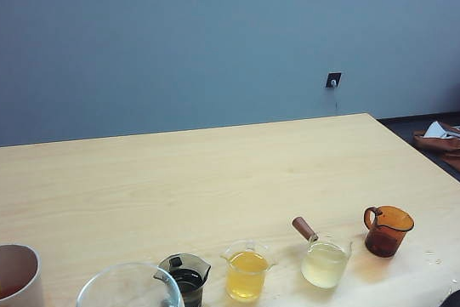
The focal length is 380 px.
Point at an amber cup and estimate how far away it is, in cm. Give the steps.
Location: (388, 223)
Edge pixels: (389, 206), (389, 257)
Apparent size = 257 - 206 = 51 px
Real size ≈ 8.0 cm
Distance = focal length × real size / apparent size = 380 × 8.0 / 51 = 59.6 cm
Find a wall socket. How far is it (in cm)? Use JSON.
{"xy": [333, 76], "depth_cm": 231.4}
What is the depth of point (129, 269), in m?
0.271
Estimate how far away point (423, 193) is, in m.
0.766
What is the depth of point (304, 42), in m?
2.061
